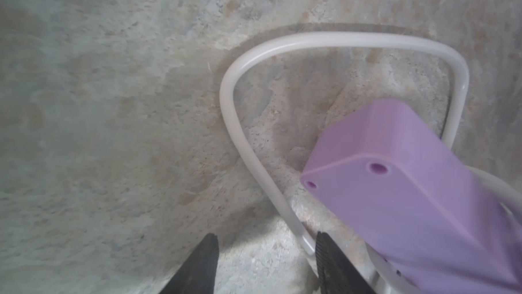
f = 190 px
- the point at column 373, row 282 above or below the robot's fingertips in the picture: below
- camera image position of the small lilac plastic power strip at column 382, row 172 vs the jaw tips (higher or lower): higher
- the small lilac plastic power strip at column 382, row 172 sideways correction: right 3.8 cm
